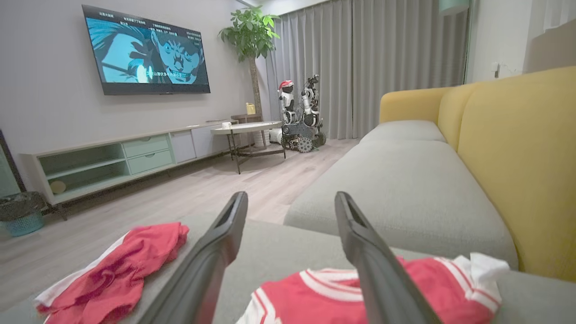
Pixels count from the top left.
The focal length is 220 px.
From the camera's view, to reach the yellow back cushion @ <516, 145>, which way must the garment @ <92, 298> travel horizontally? Return JSON.
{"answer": "right"}
Which vertical direction in the frame gets the yellow back cushion @ <516, 145> over to the TV? Return JSON.
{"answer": "up"}
Horizontally in the image, is the TV on the left or the right of the yellow back cushion @ <516, 145>? Return JSON.
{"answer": "left"}
Down or up in the picture: which way must the yellow back cushion @ <516, 145> go to end up at the garment @ <92, 298>? Return JSON.
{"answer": "down"}
If the gripper picked up the TV, would it bring it closer to the camera or farther from the camera to place it at the yellow back cushion @ <516, 145>? Return JSON.
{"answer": "closer"}
Does the TV measure over 20 inches across? Return JSON.
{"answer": true}
Along the camera's depth axis, is the TV closer or farther than the garment @ <92, 298>? Return JSON.
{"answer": "farther"}
